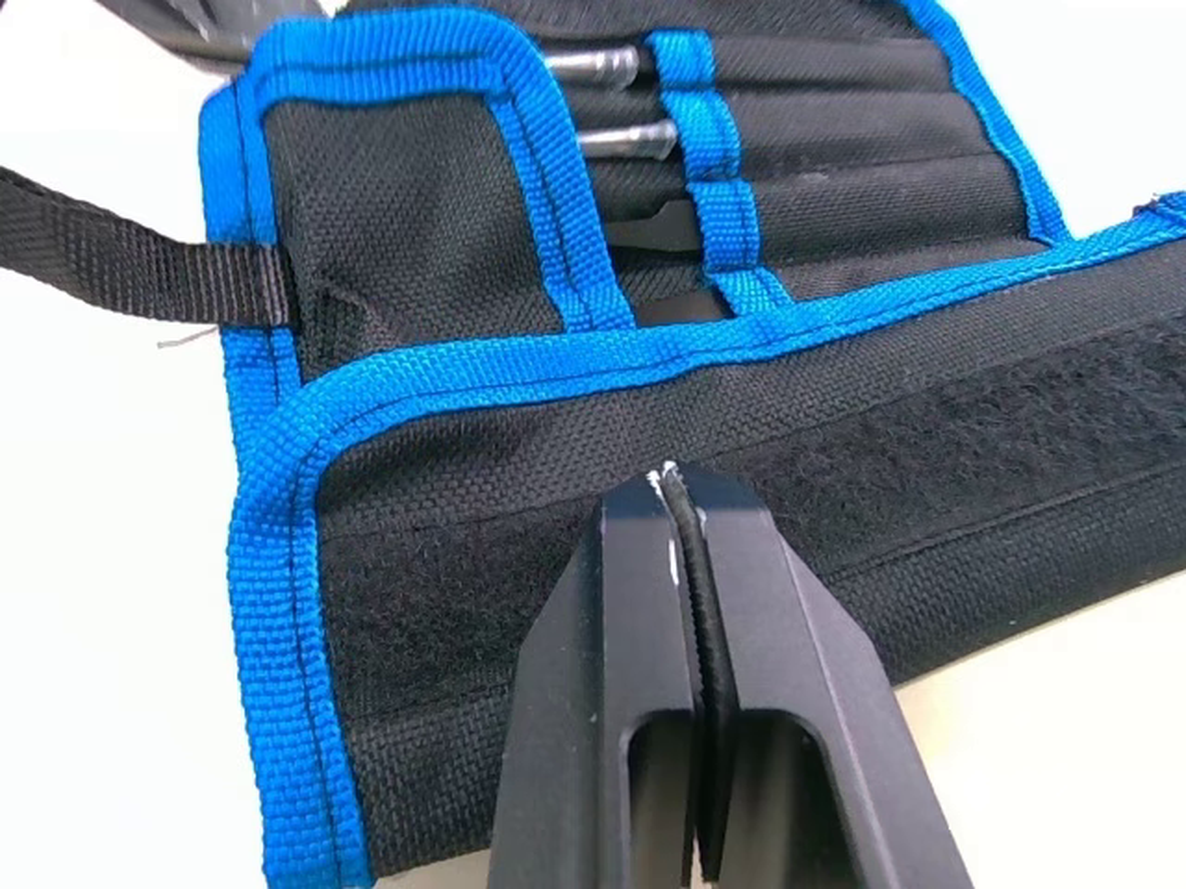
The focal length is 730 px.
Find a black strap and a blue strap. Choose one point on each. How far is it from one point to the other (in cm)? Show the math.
Black strap: at (63, 241), depth: about 11.0 cm
Blue strap: at (723, 195), depth: about 13.6 cm
Offset in the image plane: about 10.8 cm
Depth offset = 13.6 - 11.0 = 2.6 cm
Distance = sqrt(offset in the image plane^2 + depth offset^2) = sqrt(10.8^2 + 2.6^2) = 11.1 cm
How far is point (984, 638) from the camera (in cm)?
10.7
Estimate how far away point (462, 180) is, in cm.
11.8
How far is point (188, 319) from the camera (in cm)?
11.1
